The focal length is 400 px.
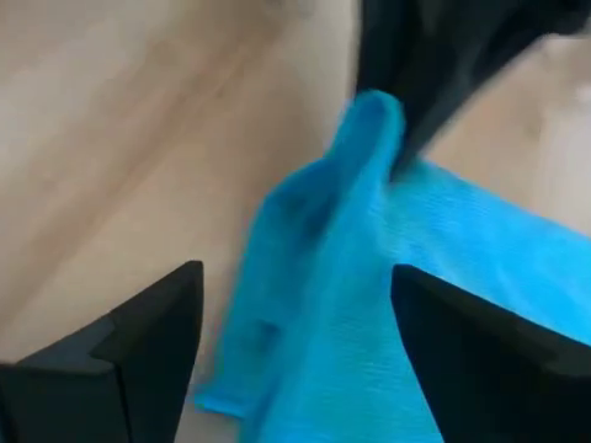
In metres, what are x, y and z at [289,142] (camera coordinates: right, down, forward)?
(-0.002, -0.029, 0.144)

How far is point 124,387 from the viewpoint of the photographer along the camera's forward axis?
5.9cm

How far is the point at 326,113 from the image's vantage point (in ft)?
0.522

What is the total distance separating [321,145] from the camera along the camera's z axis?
15.2 cm

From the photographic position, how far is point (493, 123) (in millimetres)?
219

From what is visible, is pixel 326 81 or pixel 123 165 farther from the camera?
pixel 326 81

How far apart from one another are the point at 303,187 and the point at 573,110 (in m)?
0.239

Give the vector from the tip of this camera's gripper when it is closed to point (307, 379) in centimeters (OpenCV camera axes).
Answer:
(0.1, 2.7, 0.6)

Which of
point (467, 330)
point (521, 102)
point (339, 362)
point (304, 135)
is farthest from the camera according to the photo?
point (521, 102)

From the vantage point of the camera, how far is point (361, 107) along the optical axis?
11.5cm

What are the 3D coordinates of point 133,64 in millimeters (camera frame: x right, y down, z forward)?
(-52, -50, 124)

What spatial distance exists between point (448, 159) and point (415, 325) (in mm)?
116

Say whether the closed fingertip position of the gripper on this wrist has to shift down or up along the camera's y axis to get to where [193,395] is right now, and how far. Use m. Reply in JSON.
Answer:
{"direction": "down", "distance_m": 0.026}

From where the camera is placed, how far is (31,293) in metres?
0.088

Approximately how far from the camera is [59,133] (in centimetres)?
10.4

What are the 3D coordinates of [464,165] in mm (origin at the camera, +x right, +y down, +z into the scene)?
(79, -26, 193)

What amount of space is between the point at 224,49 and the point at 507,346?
0.129 m

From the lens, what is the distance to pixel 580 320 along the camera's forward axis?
0.190 m

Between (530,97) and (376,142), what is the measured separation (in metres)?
0.189

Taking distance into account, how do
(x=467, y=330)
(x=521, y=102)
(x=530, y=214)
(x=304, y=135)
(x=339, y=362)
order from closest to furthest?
(x=467, y=330)
(x=339, y=362)
(x=304, y=135)
(x=530, y=214)
(x=521, y=102)

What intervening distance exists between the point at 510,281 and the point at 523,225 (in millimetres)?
34

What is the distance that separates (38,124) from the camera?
0.336ft

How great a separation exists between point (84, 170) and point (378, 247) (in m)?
0.100

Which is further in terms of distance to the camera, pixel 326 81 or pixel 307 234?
pixel 326 81

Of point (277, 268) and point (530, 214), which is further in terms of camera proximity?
point (530, 214)

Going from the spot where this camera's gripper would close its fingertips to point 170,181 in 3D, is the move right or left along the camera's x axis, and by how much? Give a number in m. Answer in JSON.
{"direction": "left", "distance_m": 0.039}

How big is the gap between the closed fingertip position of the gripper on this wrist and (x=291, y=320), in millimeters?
15
